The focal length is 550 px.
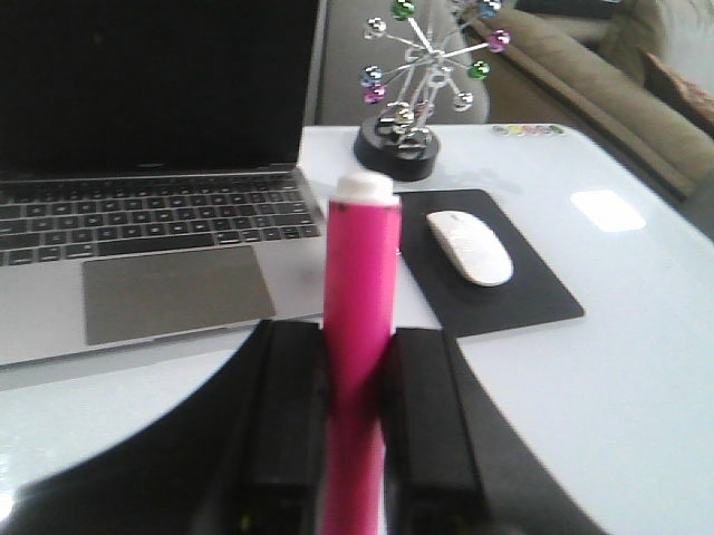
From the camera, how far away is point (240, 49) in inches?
20.31

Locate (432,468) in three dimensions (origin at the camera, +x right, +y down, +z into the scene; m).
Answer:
(0.010, 0.031, 0.075)

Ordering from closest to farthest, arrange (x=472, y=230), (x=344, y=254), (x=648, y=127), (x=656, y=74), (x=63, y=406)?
(x=344, y=254)
(x=63, y=406)
(x=472, y=230)
(x=648, y=127)
(x=656, y=74)

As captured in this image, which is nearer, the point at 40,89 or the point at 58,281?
the point at 58,281

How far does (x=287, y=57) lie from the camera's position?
53.8cm

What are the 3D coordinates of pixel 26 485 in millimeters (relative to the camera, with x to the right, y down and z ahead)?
(-189, 139, 314)

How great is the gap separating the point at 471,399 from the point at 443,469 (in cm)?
1.8

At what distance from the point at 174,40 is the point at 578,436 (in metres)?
0.475

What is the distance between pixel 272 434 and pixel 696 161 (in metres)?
1.258

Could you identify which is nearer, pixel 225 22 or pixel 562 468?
pixel 562 468

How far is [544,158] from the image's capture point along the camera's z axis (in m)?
0.790

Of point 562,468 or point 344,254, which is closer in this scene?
point 344,254

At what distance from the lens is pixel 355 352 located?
0.106 meters

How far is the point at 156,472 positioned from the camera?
0.067m

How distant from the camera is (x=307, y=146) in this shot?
0.664 metres

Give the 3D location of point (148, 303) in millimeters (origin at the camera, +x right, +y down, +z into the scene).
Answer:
(-160, 47, 421)

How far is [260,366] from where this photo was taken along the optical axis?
97 millimetres

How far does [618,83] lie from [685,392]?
39.87 inches

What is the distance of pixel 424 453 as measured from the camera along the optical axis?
0.256 ft

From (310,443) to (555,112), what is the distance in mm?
1427

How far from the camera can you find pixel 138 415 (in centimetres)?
36.3

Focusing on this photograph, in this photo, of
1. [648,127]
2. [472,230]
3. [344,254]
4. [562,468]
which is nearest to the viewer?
[344,254]

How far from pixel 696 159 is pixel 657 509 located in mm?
926
